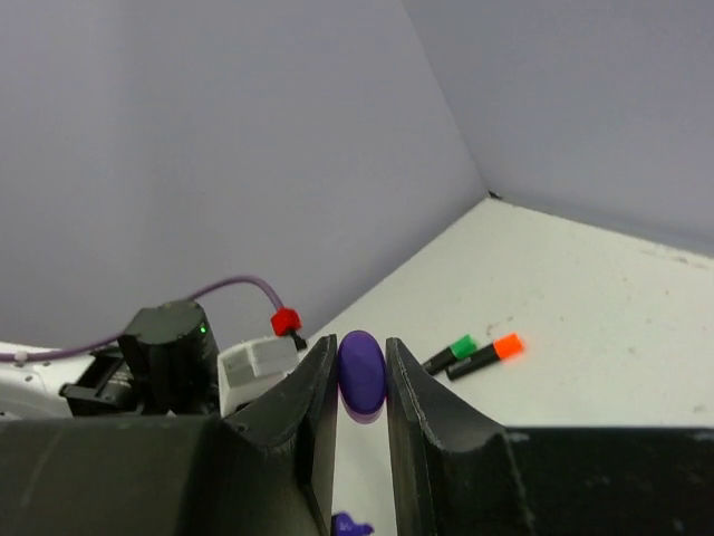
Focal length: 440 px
> The spot at pixel 548,170 farther than the purple cap at 362,371 by?
1) 33 cm
2) 58 cm
2)
